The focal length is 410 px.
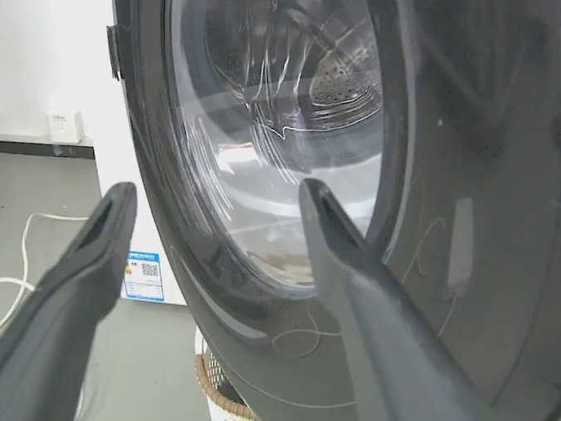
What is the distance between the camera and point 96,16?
0.430 m

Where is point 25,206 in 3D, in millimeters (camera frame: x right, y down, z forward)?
(-641, -6, 954)

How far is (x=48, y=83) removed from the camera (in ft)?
3.404

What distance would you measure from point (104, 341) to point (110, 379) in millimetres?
72

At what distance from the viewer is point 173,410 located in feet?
1.915

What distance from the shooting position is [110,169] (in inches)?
21.68

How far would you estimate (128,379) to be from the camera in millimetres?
612

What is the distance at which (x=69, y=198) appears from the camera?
3.238ft

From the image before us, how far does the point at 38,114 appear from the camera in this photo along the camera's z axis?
109.0 centimetres

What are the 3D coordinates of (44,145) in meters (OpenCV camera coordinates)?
(-0.718, -0.192, 1.148)

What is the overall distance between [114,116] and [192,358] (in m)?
0.392

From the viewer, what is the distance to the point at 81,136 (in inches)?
43.90

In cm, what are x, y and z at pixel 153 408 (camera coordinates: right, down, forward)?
(-18.1, 28.0, 58.2)

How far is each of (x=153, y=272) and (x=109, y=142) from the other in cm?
23.7

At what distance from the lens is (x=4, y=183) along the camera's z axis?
1.033 metres
